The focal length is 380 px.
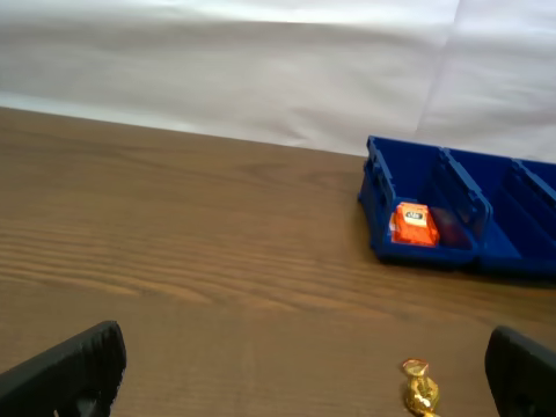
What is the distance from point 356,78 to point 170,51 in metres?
0.278

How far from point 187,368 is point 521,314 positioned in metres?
0.321

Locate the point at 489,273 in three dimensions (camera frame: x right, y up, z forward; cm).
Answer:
(23.8, -7.4, 40.6)

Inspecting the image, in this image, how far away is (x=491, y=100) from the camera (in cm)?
58.0

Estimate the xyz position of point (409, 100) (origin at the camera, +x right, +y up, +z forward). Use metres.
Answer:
(0.210, 0.172, 0.585)

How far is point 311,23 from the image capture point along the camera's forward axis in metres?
0.531

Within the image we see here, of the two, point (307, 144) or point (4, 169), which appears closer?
point (4, 169)

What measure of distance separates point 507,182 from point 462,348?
0.278m

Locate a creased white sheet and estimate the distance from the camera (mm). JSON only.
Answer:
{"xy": [167, 58], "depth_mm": 562}

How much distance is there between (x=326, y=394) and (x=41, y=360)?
0.752ft

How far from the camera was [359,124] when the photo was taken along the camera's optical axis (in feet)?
1.995

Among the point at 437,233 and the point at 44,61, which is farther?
the point at 44,61

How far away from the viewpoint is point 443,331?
32.7 centimetres

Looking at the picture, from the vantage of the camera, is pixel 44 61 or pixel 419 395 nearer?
pixel 419 395

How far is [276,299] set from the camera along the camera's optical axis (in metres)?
0.337

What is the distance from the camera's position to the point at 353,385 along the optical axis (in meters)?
0.273

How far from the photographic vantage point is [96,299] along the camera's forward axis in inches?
12.35

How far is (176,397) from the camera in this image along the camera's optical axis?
25.2 centimetres
